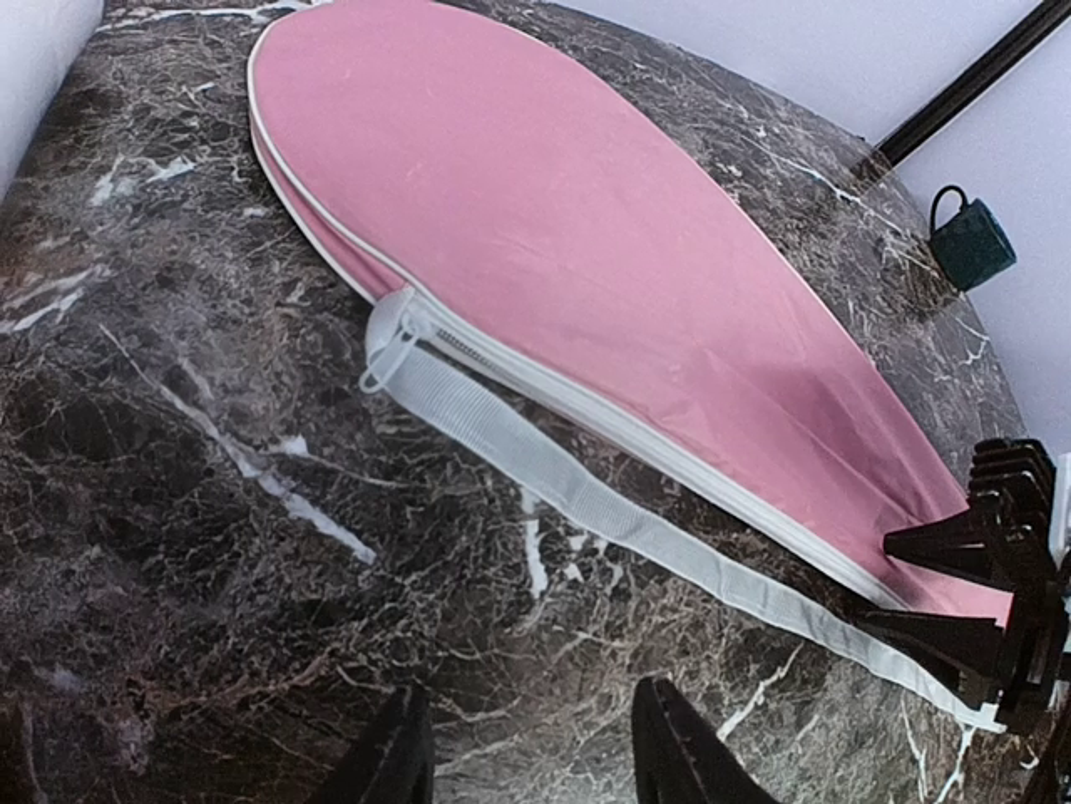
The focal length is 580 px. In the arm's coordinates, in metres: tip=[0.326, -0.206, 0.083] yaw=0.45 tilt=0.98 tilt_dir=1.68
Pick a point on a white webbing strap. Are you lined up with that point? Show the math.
White webbing strap: at (422, 384)
Going straight down, the gripper lands at: (423, 697)
Gap right in the picture ≈ -0.006 m
Gap up in the picture ≈ 0.098 m
Picture right, in the arm's axes = (cos(yaw), sin(yaw)) = (cos(0.45), sin(0.45)) = (0.900, 0.435)
Picture up, in the arm's axes = (-sin(yaw), cos(yaw)) = (-0.435, 0.900)
Move = gap right × picture right + gap up × picture up = -0.006 × (0.900, 0.435) + 0.098 × (-0.435, 0.900) = (-0.048, 0.086) m
New position = tip + move = (0.326, -0.206) + (-0.048, 0.086) = (0.278, -0.120) m
Distance to move = √((-0.048)² + 0.086²) = 0.098 m
Lined up (within 0.02 m)? 0.098 ≥ 0.02, so no
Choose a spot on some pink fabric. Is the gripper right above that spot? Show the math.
Pink fabric: at (462, 146)
Going straight down, the gripper lands at: (423, 697)
Gap right in the picture ≈ -0.001 m
Gap up in the picture ≈ 0.219 m
Picture right, in the arm's axes = (cos(yaw), sin(yaw)) = (cos(0.45), sin(0.45)) = (0.900, 0.435)
Picture up, in the arm's axes = (-sin(yaw), cos(yaw)) = (-0.435, 0.900)
Move = gap right × picture right + gap up × picture up = -0.001 × (0.900, 0.435) + 0.219 × (-0.435, 0.900) = (-0.096, 0.197) m
New position = tip + move = (0.326, -0.206) + (-0.096, 0.197) = (0.230, -0.009) m
Distance to move = √((-0.096)² + 0.197²) = 0.219 m
Lined up (within 0.02 m)? 0.219 ≥ 0.02, so no
